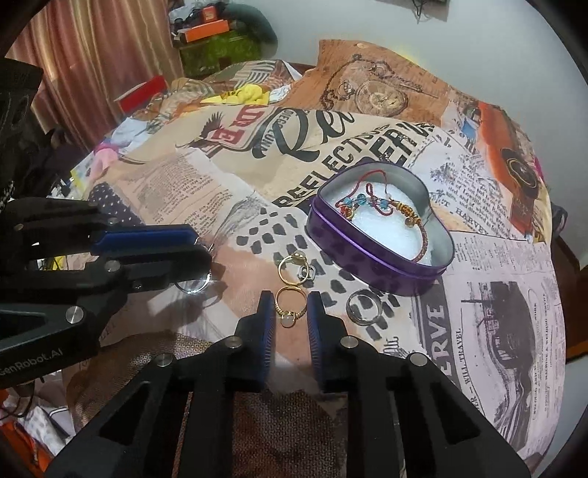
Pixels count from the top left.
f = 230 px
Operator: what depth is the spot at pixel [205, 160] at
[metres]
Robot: Looks like 0.221m.
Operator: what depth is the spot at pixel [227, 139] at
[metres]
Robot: Looks like 0.262m.
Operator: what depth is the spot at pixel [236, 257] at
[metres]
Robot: Looks like 0.142m.
